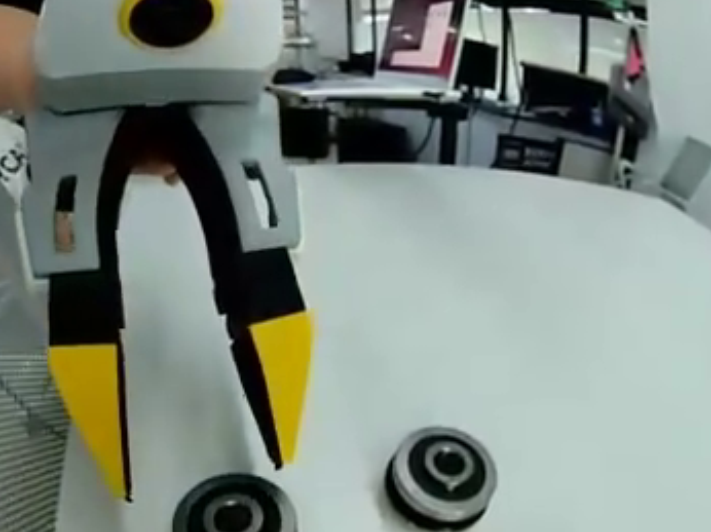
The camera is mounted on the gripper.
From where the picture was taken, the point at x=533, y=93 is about 279 cm away.
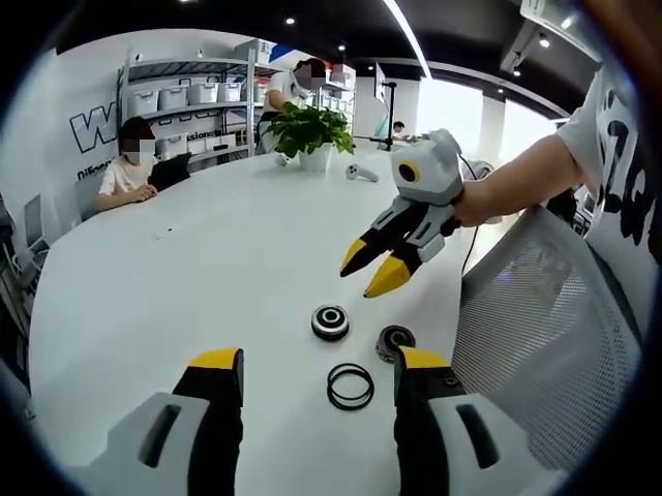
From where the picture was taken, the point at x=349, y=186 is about 72 cm away.
